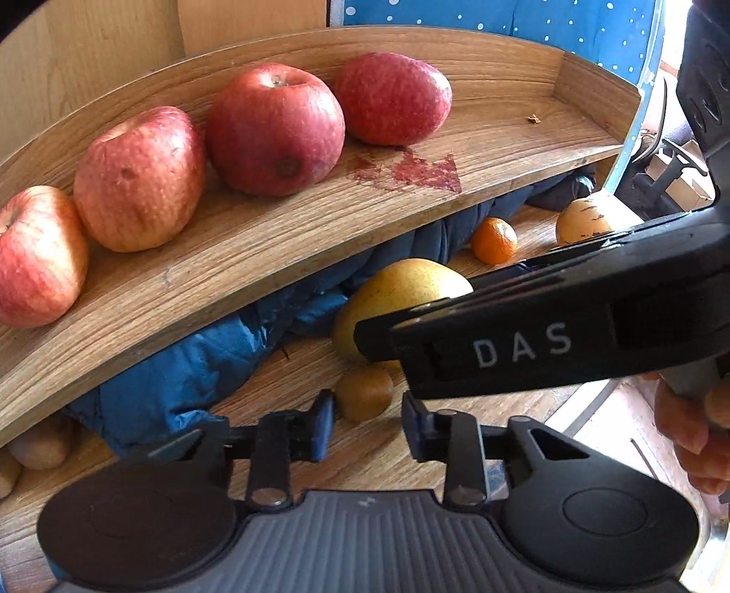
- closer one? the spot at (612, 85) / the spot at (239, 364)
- The spot at (239, 364).
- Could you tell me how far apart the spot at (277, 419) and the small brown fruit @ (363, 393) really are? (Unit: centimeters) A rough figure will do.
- 6cm.
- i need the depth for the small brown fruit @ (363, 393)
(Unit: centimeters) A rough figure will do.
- 15cm.
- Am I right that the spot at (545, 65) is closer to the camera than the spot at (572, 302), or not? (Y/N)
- N.
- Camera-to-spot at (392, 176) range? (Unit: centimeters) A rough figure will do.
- 17cm.
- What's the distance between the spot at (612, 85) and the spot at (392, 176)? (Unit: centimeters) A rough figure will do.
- 30cm.
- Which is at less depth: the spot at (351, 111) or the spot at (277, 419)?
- The spot at (277, 419).
